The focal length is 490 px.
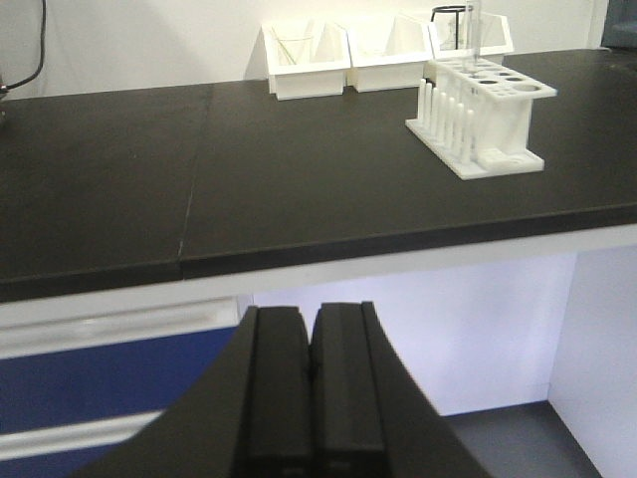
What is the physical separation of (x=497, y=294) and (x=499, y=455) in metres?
0.38

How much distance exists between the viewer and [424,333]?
1049 millimetres

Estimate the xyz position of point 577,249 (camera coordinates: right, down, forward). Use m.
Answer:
(0.289, 0.036, 0.521)

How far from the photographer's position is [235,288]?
1.592 feet

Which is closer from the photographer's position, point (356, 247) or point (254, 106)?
point (356, 247)

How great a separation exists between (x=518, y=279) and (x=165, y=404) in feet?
2.49

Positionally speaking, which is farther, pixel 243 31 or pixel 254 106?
pixel 243 31

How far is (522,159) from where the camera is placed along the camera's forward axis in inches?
23.40

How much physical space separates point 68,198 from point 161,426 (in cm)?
59.5

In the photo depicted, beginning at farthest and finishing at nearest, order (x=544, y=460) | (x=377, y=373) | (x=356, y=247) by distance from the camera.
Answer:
(x=544, y=460)
(x=356, y=247)
(x=377, y=373)

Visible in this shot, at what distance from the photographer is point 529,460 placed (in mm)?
1078

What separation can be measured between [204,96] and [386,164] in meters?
0.52

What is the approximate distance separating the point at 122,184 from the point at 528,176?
49.9 cm

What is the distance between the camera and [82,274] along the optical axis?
45.8 cm

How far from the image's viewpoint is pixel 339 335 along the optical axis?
0.11 meters

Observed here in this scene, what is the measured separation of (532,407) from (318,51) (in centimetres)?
99.7

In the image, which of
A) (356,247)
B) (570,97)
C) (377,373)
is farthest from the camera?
(570,97)

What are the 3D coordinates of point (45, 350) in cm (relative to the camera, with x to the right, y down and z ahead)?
(-27.3, 14.1, 51.3)

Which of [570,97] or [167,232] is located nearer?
[167,232]

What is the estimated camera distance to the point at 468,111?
1.894 ft

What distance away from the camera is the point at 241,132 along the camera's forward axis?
0.79 meters

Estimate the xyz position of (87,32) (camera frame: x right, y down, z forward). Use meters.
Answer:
(-0.467, -0.390, 1.046)

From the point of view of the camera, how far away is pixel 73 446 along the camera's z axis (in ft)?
1.88
